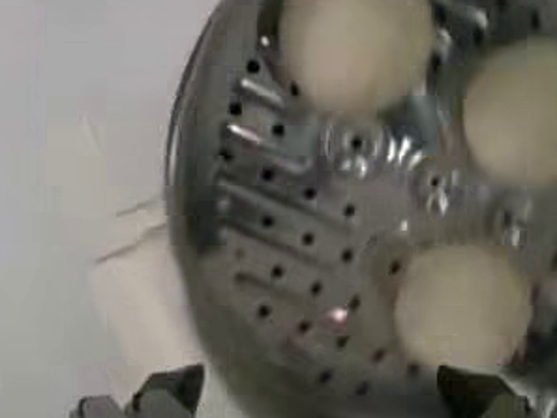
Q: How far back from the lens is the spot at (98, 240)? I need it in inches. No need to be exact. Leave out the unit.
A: 18
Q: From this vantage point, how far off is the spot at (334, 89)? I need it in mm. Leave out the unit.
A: 282
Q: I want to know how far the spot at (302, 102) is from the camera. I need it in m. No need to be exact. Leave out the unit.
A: 0.32
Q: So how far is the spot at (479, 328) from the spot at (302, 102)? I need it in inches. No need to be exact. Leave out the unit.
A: 6
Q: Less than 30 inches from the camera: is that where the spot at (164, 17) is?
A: Yes
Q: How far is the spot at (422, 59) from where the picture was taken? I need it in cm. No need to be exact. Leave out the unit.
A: 29
